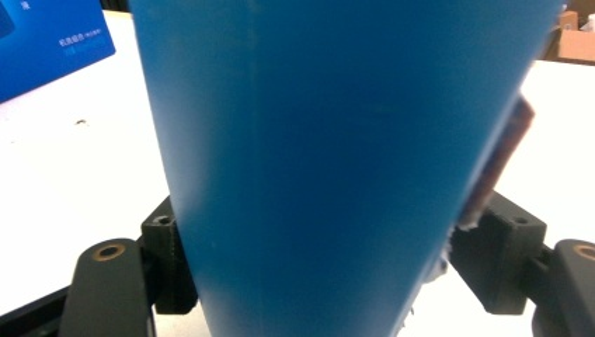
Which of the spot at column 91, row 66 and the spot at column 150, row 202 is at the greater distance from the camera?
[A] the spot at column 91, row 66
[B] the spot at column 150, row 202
A
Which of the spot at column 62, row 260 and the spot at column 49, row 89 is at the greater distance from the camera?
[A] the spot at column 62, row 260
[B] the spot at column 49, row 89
B
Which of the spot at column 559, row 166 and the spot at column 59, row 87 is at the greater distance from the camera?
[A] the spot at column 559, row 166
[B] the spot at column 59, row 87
B
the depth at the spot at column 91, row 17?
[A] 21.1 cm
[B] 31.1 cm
B
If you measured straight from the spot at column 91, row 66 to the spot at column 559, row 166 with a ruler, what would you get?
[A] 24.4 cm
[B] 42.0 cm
B
